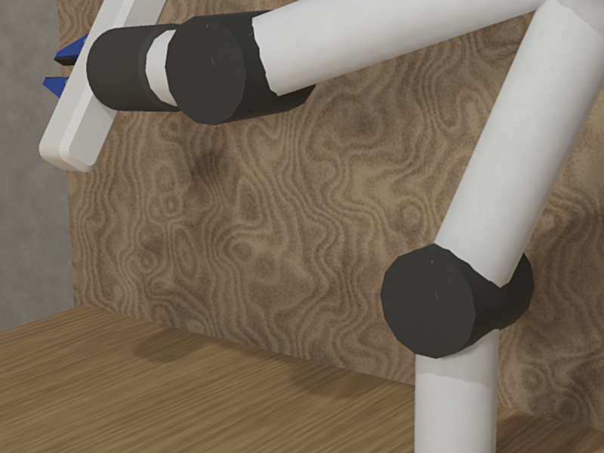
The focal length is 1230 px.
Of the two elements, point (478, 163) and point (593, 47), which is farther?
point (478, 163)

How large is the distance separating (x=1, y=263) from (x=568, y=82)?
342.0cm

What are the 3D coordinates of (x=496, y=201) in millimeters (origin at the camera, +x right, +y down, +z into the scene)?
(110, -14, 695)

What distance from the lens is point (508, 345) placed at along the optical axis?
3.165 feet

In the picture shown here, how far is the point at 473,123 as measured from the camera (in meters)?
0.945

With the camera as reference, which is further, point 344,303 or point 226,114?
point 344,303

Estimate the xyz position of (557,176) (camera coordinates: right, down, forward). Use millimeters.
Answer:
(145, -28, 698)

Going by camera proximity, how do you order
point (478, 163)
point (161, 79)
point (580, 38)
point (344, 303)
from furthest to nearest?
point (344, 303) > point (161, 79) > point (478, 163) > point (580, 38)

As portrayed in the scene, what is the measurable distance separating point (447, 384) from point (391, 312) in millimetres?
55

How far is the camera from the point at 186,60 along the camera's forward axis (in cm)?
74.8

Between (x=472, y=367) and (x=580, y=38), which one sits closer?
(x=580, y=38)

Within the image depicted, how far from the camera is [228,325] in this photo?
1140 mm

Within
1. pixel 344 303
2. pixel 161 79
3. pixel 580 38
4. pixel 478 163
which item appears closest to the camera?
pixel 580 38

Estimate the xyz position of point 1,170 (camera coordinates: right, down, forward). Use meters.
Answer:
(-0.932, -0.174, 3.816)

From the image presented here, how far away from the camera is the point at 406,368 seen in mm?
1028

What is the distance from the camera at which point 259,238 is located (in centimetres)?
109.7

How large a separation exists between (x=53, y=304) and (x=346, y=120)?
2.975 m

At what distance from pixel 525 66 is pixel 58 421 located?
1.598 feet

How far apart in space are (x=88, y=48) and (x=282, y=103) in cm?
18.8

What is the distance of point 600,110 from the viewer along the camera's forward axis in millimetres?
881

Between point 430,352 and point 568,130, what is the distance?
15.4 cm

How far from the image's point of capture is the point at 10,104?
3750 millimetres

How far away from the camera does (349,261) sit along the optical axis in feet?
3.417
